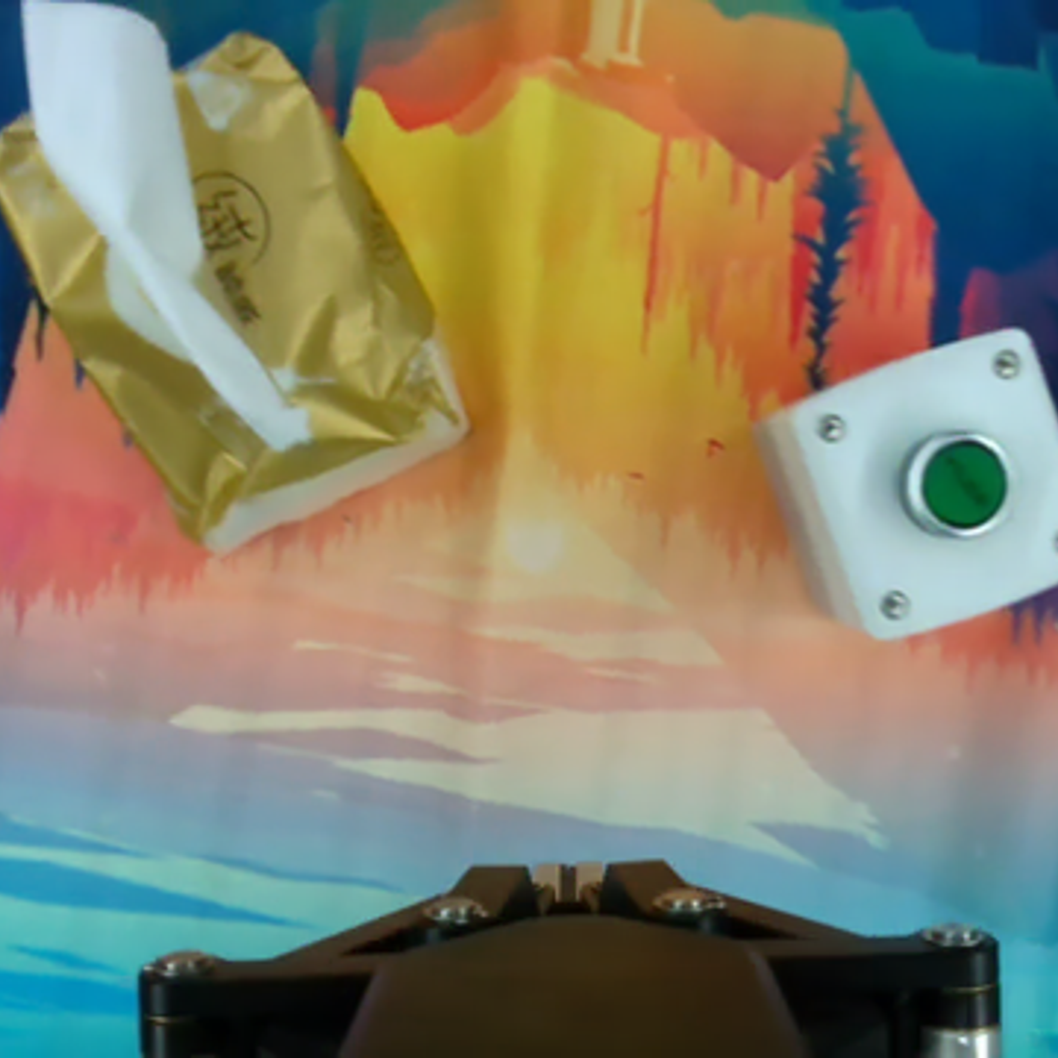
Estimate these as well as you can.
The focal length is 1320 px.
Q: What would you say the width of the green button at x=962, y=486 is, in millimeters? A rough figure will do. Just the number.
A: 26
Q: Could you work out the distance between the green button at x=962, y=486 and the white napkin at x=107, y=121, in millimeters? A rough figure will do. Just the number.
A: 243
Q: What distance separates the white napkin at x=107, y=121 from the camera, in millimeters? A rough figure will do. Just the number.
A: 341
